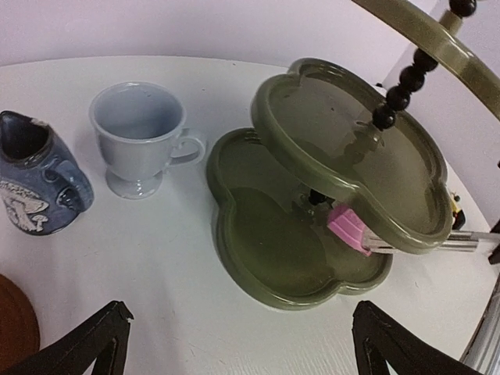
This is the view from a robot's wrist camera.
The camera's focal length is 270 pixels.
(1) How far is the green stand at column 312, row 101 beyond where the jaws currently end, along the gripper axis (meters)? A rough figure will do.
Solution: 0.19 meters
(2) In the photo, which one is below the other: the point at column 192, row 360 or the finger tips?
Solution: the point at column 192, row 360
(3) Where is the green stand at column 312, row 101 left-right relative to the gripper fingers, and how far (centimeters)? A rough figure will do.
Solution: 7 centimeters to the right
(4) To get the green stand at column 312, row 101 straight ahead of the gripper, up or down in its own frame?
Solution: up
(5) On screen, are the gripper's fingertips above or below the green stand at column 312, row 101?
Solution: below
